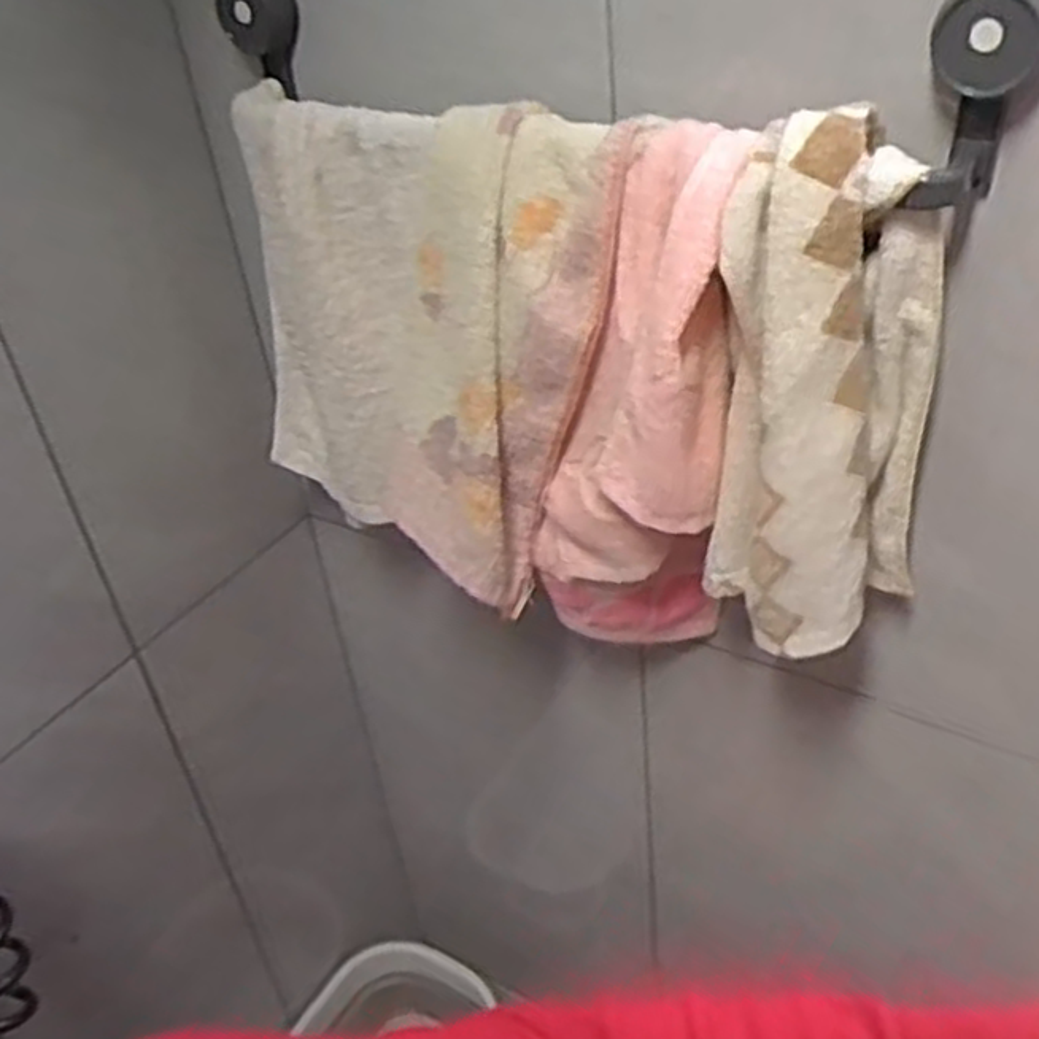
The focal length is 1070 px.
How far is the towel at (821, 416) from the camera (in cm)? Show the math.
Opposite edges: (839, 107), (811, 656)
Physical span ≈ 32.7 cm
Apparent span = √((839 − 811)² + (656 − 107)²) = 550 px
Depth = focal length × physical span / apparent span = 1070 × 32.7 / 550 = 63.6 cm
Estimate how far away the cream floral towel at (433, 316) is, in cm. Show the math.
Opposite edges: (507, 104), (507, 617)
Physical span ≈ 37.9 cm
Apparent span = 617 − 104 = 513 px
Depth = focal length × physical span / apparent span = 1070 × 37.9 / 513 = 79.1 cm
